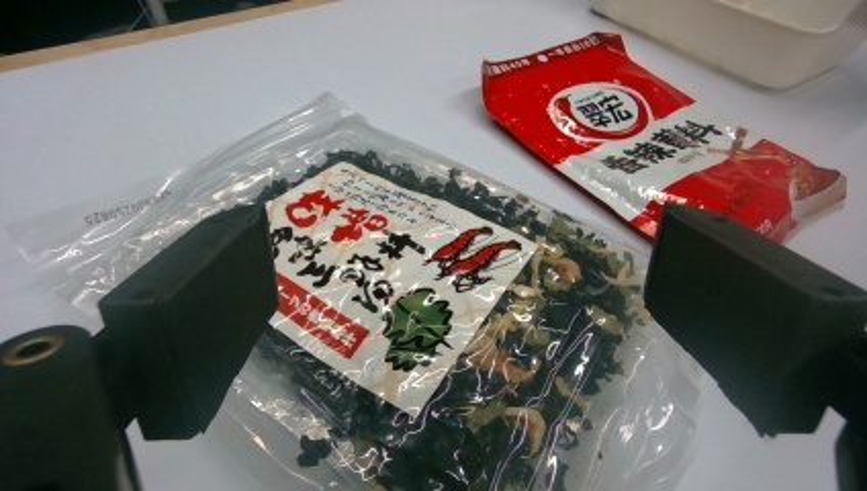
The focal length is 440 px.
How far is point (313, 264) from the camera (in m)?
0.190
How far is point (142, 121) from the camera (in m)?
0.287
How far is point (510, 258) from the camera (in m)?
0.195
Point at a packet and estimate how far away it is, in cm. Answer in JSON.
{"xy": [610, 125], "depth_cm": 31.0}
